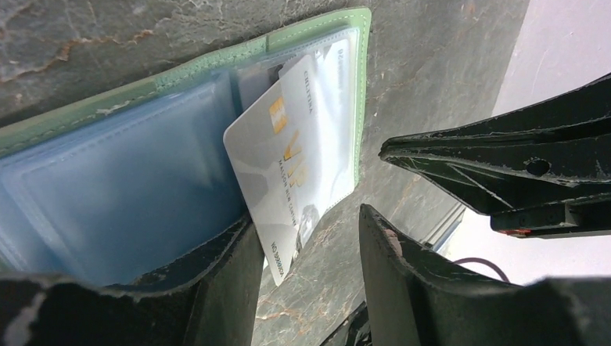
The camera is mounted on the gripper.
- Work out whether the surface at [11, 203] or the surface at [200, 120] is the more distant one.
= surface at [200, 120]
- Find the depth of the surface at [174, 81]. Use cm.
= 10.2
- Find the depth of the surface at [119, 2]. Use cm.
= 8.4
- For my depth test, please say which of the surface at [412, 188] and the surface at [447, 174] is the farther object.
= surface at [412, 188]
